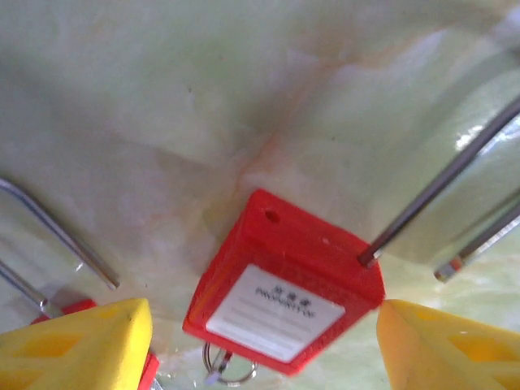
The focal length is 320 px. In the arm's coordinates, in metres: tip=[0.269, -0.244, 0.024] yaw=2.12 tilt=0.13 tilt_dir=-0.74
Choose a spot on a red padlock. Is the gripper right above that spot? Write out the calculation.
Red padlock: pixel (286, 284)
Spot straight below the gripper: (263, 294)
Gap right in the picture ≈ 0.007 m
Gap up in the picture ≈ 0.017 m
Picture right, in the arm's axes = (cos(yaw), sin(yaw)) = (cos(2.12), sin(2.12)) = (-0.522, 0.853)
Picture up, in the arm's axes = (-sin(yaw), cos(yaw)) = (-0.853, -0.522)
Move = gap right × picture right + gap up × picture up = 0.007 × (-0.522, 0.853) + 0.017 × (-0.853, -0.522) = (-0.018, -0.003) m
Goal = tip + move = (0.269, -0.244) + (-0.018, -0.003) = (0.251, -0.247) m
Distance to move = √((-0.018)² + (-0.003)²) = 0.018 m
Lined up (within 0.02 m)? 0.018 < 0.02, so yes
